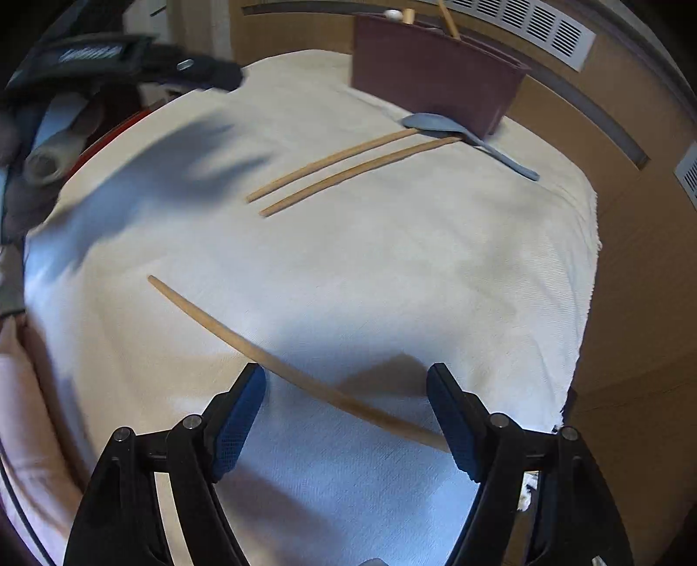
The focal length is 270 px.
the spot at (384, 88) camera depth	232 millimeters
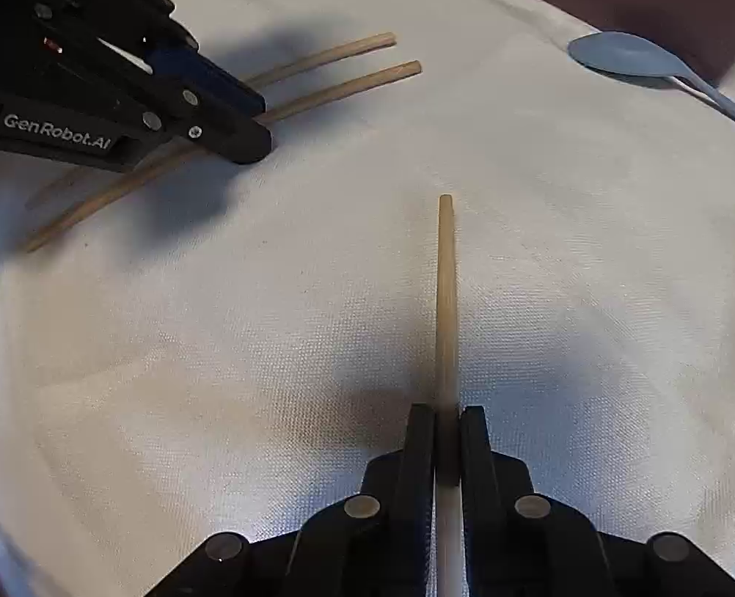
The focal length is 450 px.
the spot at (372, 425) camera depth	130 millimeters
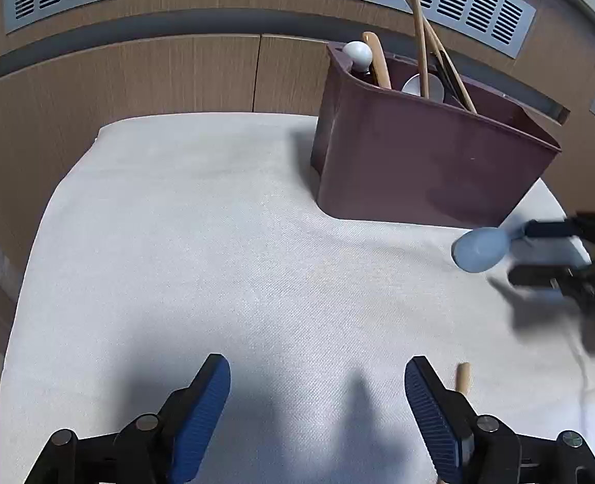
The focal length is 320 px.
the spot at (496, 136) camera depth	169 millimeters
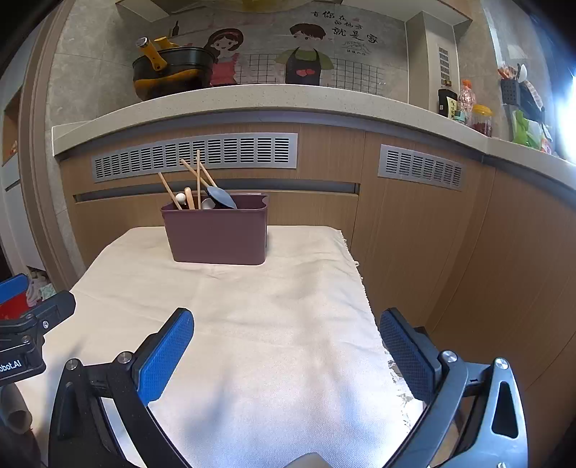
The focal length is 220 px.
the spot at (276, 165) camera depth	466 millimeters
